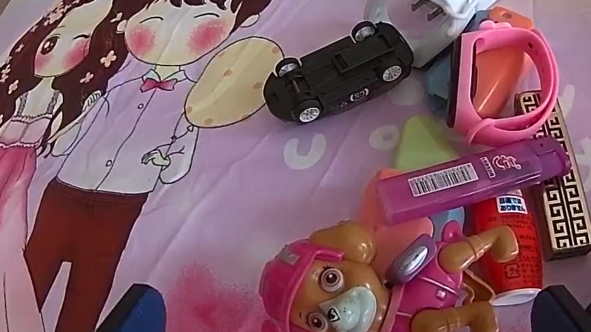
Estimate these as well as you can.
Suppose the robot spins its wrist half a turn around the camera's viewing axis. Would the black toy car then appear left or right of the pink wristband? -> Right
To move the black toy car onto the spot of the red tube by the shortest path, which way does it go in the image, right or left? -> Right
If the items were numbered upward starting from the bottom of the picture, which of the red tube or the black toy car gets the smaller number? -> The red tube
